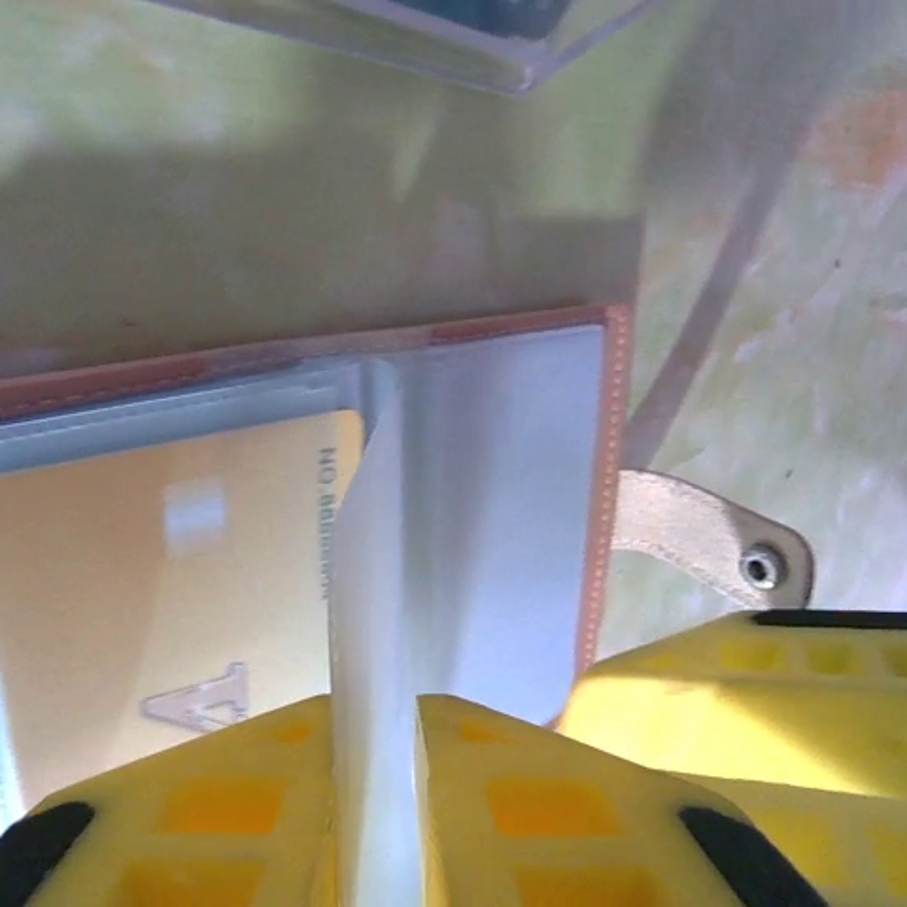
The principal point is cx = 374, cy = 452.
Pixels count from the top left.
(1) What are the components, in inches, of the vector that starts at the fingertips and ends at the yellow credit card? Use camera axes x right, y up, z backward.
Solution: (-1.2, 0.5, -0.1)
